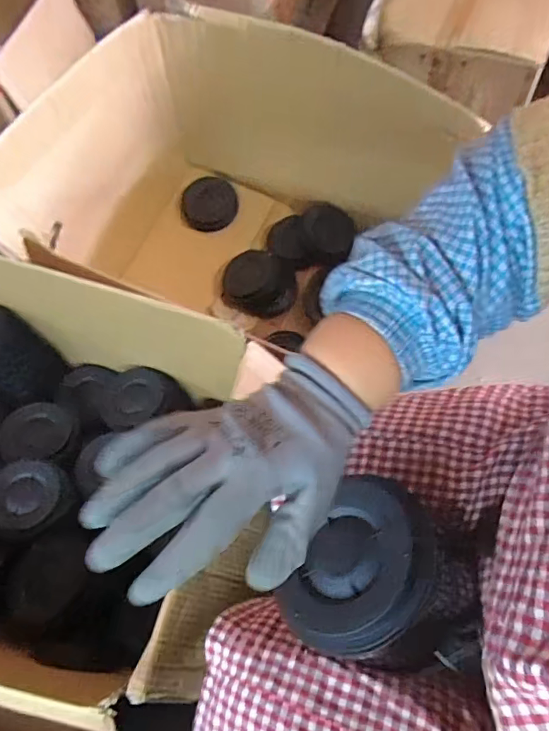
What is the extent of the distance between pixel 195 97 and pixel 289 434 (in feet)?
3.227

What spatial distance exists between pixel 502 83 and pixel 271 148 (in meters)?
0.609

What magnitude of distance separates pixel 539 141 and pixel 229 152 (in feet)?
3.496

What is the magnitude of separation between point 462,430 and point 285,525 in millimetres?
223

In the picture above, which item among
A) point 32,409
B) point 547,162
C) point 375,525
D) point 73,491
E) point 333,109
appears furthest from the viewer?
point 333,109

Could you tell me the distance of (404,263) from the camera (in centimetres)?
29.7

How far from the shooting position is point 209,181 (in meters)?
1.158

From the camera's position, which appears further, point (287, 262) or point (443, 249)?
point (287, 262)

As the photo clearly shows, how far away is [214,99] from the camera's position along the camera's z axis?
1086 millimetres

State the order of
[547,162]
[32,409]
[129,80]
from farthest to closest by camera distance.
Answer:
[129,80]
[32,409]
[547,162]

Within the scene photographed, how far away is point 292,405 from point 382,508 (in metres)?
0.106

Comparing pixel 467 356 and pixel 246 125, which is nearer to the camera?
pixel 467 356

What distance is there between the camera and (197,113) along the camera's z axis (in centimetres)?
111.2

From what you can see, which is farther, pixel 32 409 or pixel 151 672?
pixel 32 409

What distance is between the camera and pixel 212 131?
118.2 centimetres

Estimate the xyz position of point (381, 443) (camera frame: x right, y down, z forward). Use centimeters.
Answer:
(9.5, 7.3, 42.3)

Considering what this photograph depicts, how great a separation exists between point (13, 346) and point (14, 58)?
38.39 inches

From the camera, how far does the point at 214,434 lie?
0.277 meters

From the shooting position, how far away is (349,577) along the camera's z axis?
315 millimetres

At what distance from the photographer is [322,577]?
325mm

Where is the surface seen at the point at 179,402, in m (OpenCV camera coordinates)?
(-0.164, 0.076, 0.856)

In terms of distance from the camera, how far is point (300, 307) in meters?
1.051

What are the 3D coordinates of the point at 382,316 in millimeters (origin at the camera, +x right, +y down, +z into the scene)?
(65, -25, 298)
